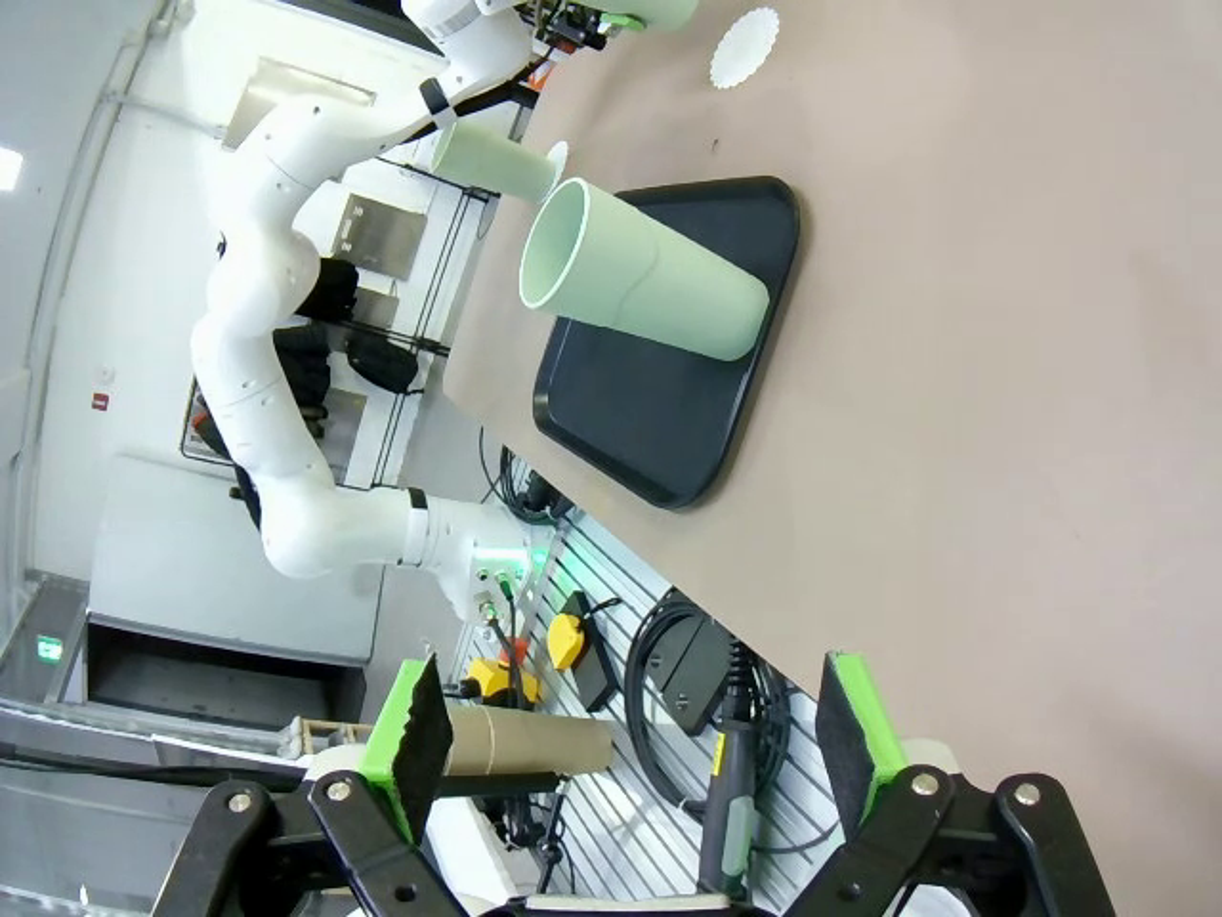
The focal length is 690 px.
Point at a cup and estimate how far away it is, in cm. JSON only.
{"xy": [604, 266], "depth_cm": 39.1}
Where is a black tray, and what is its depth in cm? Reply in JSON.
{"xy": [646, 409], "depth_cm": 57.9}
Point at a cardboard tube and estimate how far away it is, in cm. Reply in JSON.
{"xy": [499, 740], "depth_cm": 69.0}
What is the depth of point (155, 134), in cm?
314.4
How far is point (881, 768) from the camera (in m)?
0.096
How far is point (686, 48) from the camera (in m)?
0.643
